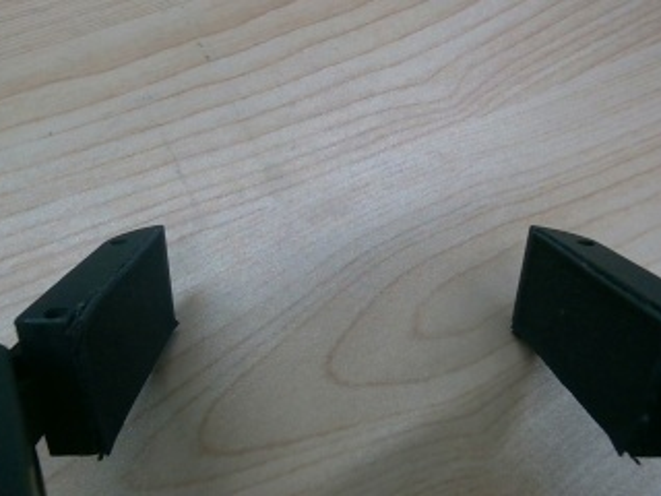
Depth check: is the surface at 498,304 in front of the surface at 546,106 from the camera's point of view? yes
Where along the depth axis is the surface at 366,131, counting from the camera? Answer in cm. 13 centimeters.
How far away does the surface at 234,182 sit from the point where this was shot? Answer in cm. I'd estimate 12 centimeters.
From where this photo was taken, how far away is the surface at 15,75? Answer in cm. About 13 centimeters from the camera.
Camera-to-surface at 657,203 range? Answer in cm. It's roughly 12 centimeters from the lens.
